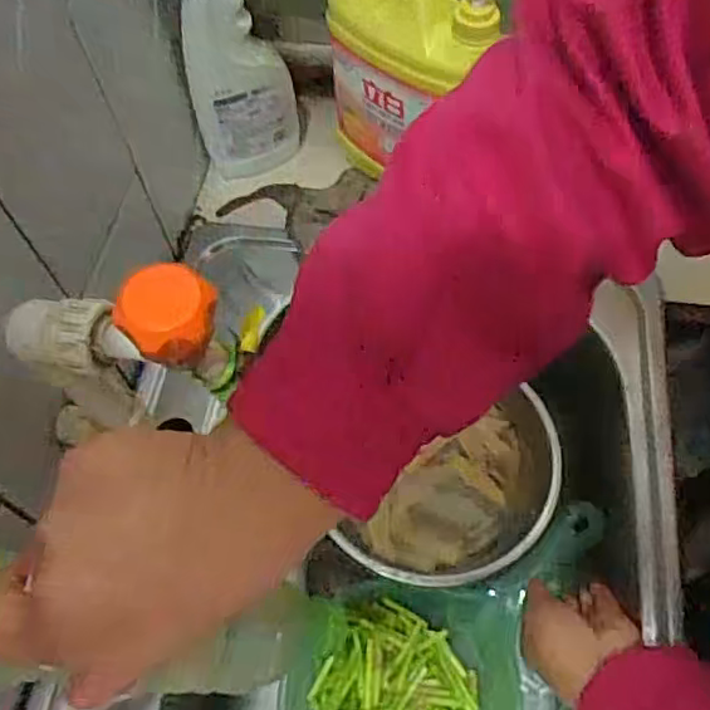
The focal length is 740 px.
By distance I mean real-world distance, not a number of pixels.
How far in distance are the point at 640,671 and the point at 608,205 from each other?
0.914ft

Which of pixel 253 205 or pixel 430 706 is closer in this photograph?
pixel 430 706

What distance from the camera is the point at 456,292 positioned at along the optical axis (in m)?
0.267

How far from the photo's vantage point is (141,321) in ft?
1.071

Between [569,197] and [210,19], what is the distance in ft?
1.318

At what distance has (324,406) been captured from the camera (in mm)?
261

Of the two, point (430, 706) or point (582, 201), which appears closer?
point (582, 201)

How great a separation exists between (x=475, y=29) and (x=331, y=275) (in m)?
0.310

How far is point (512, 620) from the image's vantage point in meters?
0.614

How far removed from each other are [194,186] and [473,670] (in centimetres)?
47.7

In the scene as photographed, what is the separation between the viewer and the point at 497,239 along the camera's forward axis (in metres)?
0.265

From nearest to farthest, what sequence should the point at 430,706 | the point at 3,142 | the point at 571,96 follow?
the point at 571,96 < the point at 3,142 < the point at 430,706

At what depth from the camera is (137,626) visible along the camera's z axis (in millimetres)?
265

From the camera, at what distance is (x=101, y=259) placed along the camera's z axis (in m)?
0.521

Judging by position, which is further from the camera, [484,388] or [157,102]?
[157,102]

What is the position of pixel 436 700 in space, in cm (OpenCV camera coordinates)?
(6.3, 26.2, 58.3)

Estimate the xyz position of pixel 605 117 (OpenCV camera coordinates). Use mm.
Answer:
(88, -84, 253)

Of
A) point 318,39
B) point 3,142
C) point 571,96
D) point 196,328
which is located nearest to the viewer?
point 571,96

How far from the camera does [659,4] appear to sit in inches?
9.31

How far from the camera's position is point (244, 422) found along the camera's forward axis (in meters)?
0.263

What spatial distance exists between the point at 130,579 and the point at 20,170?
0.278m

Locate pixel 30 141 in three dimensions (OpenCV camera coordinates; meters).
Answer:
(-0.189, -0.126, 0.440)

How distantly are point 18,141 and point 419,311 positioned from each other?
0.292m
